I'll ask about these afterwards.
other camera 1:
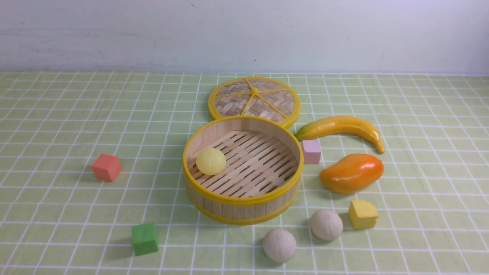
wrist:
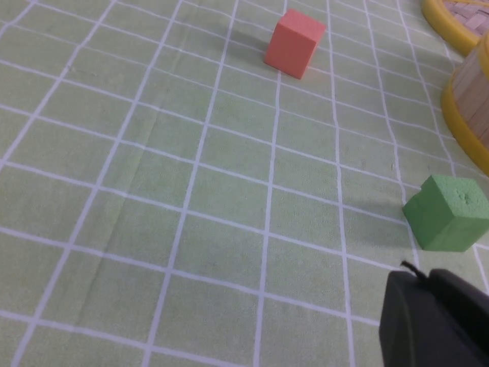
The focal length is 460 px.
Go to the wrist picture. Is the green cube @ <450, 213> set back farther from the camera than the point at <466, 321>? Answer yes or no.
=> Yes
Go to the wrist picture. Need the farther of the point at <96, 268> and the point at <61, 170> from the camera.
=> The point at <61, 170> lies farther out.
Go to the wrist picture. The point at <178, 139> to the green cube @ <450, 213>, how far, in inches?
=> Just about 6.7 inches.
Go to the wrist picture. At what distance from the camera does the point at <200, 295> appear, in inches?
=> 8.6 inches, roughly.
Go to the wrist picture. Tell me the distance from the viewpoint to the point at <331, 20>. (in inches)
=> The camera is 19.1 inches from the point at <331, 20>.
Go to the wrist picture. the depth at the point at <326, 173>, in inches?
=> Roughly 12.2 inches from the viewpoint.
